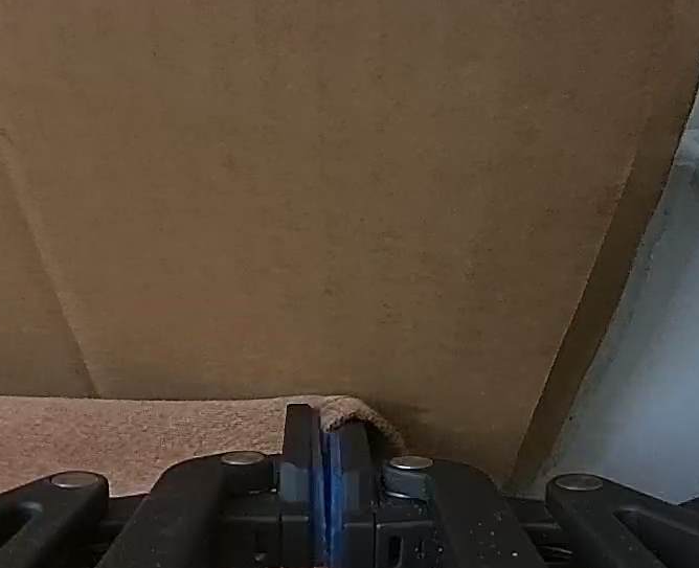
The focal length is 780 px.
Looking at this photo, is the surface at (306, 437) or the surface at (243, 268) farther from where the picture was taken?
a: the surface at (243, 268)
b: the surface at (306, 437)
a
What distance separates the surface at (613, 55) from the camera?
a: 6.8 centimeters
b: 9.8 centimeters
b
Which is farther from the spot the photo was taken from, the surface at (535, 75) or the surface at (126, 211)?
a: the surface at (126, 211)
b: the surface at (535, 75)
a
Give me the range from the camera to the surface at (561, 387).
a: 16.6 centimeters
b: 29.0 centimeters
a
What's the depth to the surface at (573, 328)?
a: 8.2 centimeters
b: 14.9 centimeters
b
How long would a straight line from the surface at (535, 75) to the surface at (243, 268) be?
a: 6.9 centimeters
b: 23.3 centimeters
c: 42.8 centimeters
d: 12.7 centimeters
a
